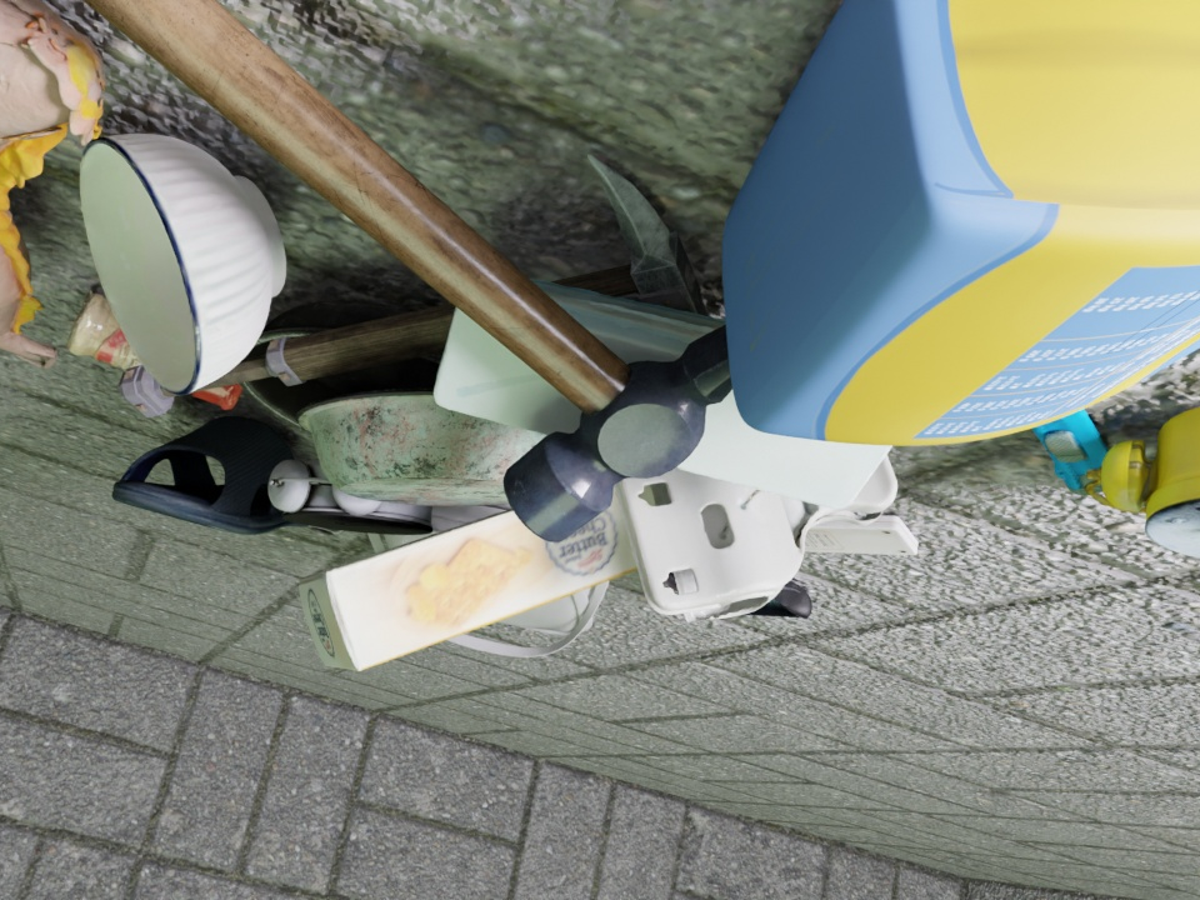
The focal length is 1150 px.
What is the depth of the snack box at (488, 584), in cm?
67.5
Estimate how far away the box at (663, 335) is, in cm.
50.3
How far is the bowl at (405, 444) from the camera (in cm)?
60.9
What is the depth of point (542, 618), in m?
0.833
